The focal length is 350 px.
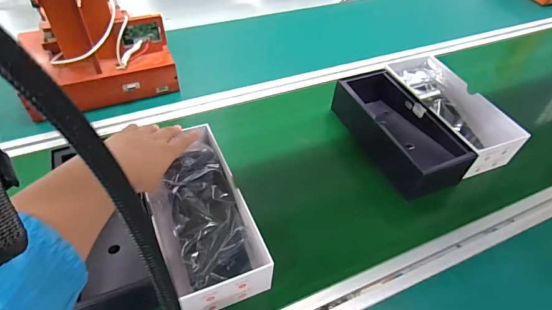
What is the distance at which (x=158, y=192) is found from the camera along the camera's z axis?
507mm

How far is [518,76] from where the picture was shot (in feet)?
3.77

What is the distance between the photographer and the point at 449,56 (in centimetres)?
130.9

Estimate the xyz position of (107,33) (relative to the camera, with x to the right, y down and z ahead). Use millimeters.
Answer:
(-299, -214, 624)

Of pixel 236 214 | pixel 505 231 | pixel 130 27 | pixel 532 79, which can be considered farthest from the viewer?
pixel 532 79

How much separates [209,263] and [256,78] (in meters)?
1.02

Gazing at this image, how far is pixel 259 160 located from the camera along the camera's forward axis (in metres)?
0.64

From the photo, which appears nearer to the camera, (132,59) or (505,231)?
(505,231)

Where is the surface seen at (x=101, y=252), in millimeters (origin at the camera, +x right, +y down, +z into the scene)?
(-220, 124, 433)

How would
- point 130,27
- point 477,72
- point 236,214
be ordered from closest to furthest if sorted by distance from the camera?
point 236,214 → point 130,27 → point 477,72

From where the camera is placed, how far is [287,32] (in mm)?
1309

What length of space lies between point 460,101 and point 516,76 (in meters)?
0.65

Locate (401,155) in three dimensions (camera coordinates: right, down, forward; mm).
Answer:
(195, 1, 542)

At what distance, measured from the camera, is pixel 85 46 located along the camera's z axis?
59.6 centimetres

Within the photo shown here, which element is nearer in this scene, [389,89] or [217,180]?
[217,180]

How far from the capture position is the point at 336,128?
2.390 ft

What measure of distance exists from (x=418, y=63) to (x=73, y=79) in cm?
68.4

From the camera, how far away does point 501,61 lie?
1.18m

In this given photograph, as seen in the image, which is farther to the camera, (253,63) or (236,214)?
(253,63)

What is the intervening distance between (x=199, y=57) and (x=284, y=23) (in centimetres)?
33.3

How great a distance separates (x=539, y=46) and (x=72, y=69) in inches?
49.45

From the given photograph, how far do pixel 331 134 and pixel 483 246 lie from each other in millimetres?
341

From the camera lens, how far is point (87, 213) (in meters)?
0.29
